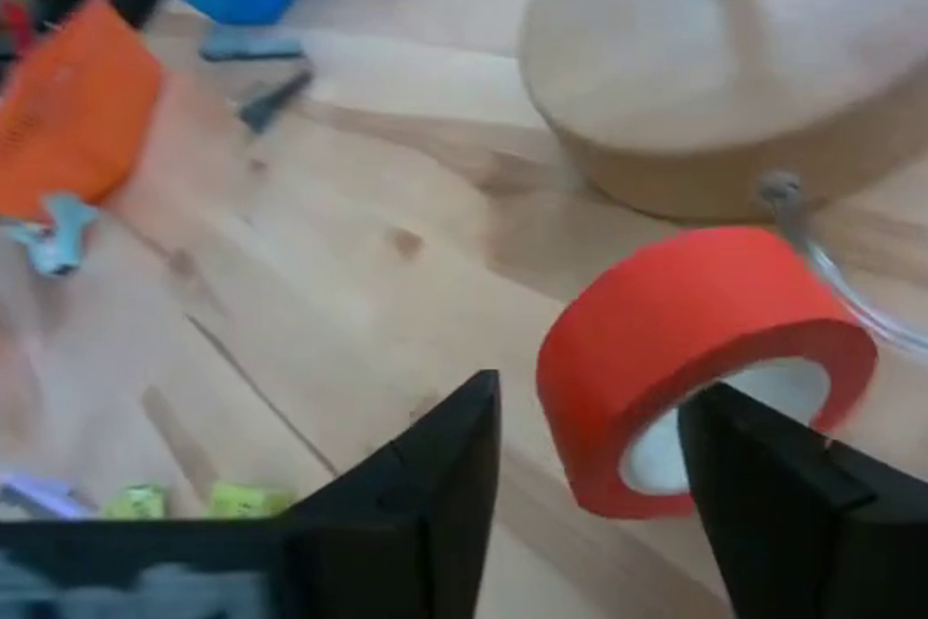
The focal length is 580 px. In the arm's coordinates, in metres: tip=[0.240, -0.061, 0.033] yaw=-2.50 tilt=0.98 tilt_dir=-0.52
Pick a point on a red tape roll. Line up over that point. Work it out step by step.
Red tape roll: at (700, 349)
Spot straight below the gripper: (601, 400)
Gap right in the image ≈ 0.023 m
Gap up in the image ≈ -0.001 m
Image right, in the arm's axes = (cos(yaw), sin(yaw)) = (cos(-2.50), sin(-2.50)) = (-0.801, -0.598)
Image up, in the arm's axes = (-sin(yaw), cos(yaw)) = (0.598, -0.801)
Move = gap right · image right + gap up · image up = 0.023 · (-0.801, -0.598) + (-0.001) · (0.598, -0.801) = (-0.019, -0.013) m
New position = tip + move = (0.240, -0.061) + (-0.019, -0.013) = (0.221, -0.074) m
Distance to move = √((-0.019)² + (-0.013)²) = 0.023 m
Lined up before the move (within 0.02 m)? 0.023 ≥ 0.02, so no
